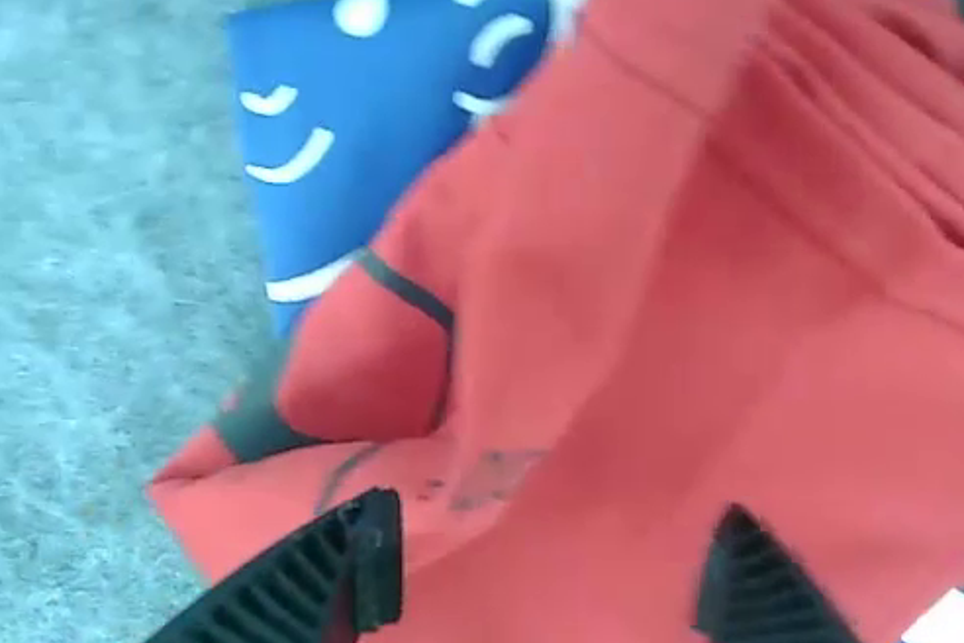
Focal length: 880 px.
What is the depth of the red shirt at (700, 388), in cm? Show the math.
Real span: about 13.2 cm
Endpoints: (432, 166), (945, 592)
Span in the image = sqrt((945 - 432)^2 + (592 - 166)^2) = 667 px
Distance = focal length * real span / span in the image = 880 * 13.2 / 667 = 17.4 cm
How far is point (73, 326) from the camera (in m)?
0.21
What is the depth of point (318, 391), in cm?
17.6
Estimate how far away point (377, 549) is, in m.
0.12
